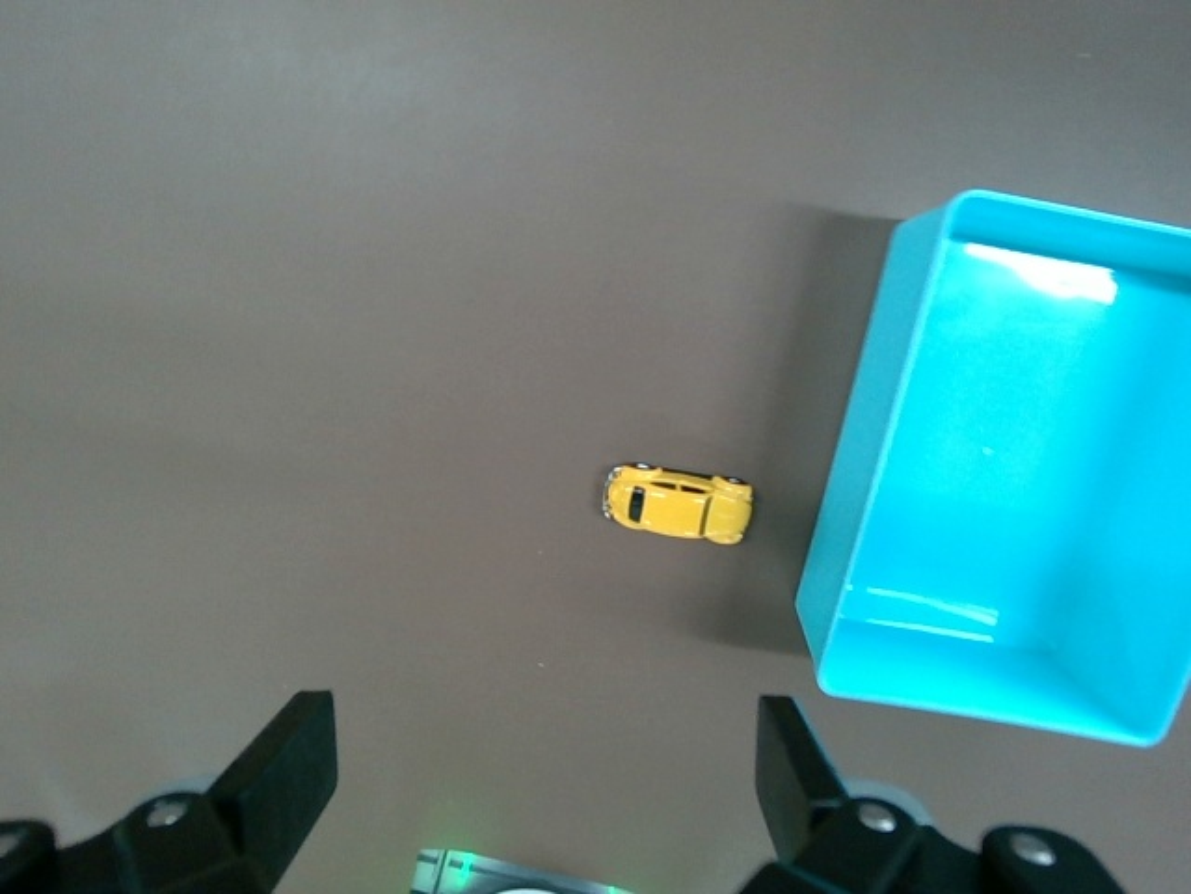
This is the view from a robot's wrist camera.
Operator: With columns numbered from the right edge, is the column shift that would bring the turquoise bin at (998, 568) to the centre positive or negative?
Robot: Positive.
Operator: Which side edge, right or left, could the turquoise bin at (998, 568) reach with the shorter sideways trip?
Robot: Right.
